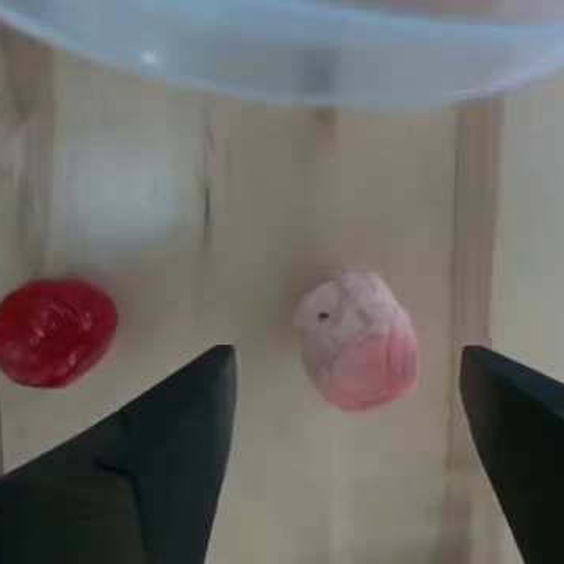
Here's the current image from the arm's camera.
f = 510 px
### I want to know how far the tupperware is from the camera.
It's 0.120 metres away.

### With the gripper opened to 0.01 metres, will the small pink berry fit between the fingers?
no

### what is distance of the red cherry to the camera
Looks like 0.107 metres.

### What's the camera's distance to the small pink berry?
Depth: 0.113 metres.

